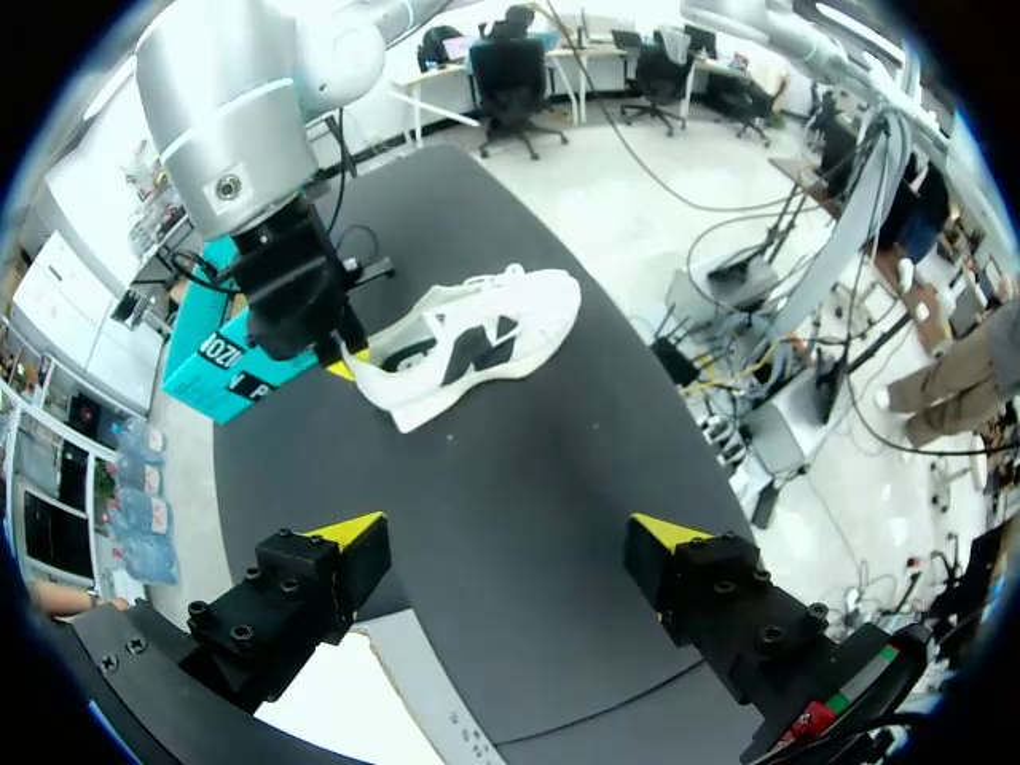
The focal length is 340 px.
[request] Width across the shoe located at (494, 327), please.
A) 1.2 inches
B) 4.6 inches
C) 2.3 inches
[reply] B
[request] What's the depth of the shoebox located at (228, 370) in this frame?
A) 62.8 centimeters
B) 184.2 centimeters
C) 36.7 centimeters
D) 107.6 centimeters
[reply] C
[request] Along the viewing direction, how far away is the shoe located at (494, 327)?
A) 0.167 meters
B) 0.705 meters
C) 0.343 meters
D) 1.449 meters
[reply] C
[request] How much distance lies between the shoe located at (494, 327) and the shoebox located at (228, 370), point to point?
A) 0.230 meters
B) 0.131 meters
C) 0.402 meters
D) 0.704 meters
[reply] C
